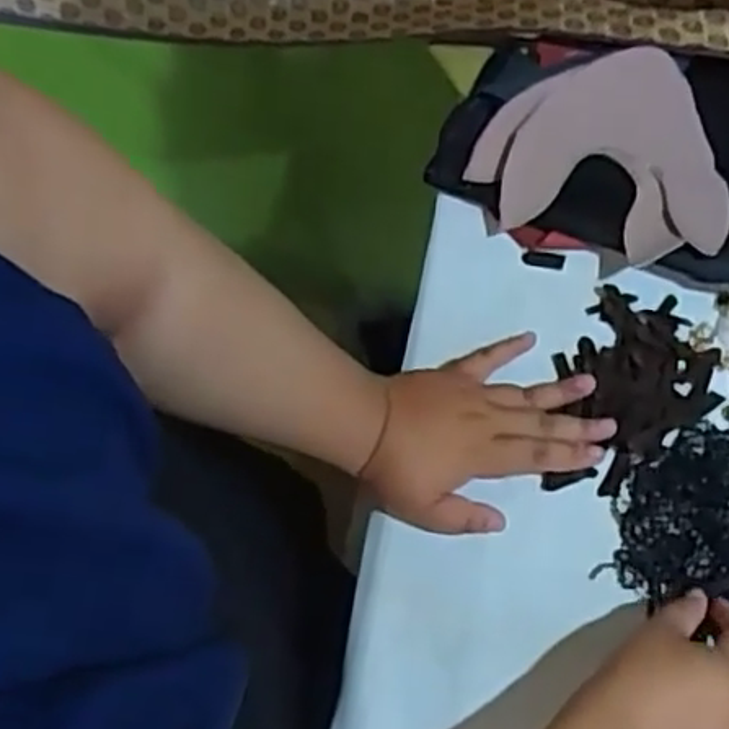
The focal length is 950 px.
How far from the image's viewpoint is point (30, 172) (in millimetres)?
364

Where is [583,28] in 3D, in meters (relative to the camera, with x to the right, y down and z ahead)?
(0.172, -0.264, 0.731)

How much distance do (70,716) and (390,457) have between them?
13.64 inches

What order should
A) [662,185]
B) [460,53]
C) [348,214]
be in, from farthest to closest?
[348,214], [460,53], [662,185]

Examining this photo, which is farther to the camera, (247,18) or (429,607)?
(247,18)

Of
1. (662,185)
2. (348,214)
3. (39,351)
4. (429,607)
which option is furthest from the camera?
(348,214)

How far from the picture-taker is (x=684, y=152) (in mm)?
703

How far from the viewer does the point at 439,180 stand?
2.333 feet

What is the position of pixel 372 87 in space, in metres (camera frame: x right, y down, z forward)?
(0.011, -0.318, 1.092)

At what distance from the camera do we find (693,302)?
26.46 inches

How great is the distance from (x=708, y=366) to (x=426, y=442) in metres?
0.215

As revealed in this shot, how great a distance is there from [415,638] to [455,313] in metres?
0.240

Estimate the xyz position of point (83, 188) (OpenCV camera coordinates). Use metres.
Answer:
(-0.110, -0.070, 0.387)

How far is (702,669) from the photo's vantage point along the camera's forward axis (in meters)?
0.509

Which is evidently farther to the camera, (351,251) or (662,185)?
(351,251)

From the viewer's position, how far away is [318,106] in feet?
3.702

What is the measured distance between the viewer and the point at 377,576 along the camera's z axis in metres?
0.624

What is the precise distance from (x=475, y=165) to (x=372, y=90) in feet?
1.460

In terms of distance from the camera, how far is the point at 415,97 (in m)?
1.092

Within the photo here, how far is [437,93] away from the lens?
108.1 cm

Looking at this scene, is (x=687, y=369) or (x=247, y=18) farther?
(x=247, y=18)

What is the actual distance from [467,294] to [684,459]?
0.201 meters

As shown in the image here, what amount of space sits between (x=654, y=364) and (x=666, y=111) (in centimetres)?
20.2
